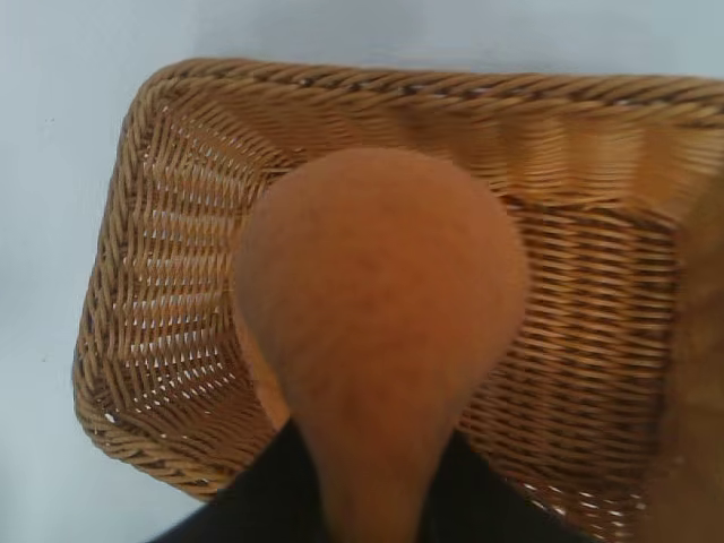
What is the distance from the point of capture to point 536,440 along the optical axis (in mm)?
280

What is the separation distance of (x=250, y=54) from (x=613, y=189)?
9.25 inches

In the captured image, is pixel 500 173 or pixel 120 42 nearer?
pixel 500 173

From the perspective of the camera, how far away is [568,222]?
28.1 cm

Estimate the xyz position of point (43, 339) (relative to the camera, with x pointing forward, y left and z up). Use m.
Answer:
(0.456, 0.243, -0.064)

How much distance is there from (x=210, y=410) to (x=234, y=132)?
15.3cm

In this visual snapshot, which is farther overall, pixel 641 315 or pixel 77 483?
pixel 77 483

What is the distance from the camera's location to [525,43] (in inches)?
11.48

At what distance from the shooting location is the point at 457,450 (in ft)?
0.279

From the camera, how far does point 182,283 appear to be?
0.333 metres

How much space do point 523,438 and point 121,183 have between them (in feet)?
0.781

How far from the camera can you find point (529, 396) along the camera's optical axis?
283mm

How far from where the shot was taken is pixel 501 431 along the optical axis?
0.287 m

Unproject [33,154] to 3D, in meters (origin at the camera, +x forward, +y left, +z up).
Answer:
(0.470, 0.259, 0.084)

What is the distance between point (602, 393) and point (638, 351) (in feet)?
0.084

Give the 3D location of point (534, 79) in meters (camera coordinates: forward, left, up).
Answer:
(0.215, -0.067, 0.067)

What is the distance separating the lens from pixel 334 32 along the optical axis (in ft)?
1.121

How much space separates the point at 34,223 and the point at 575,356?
41.7 cm

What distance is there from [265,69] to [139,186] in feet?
0.306

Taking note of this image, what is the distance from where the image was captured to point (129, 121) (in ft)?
0.969

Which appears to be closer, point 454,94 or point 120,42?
point 454,94
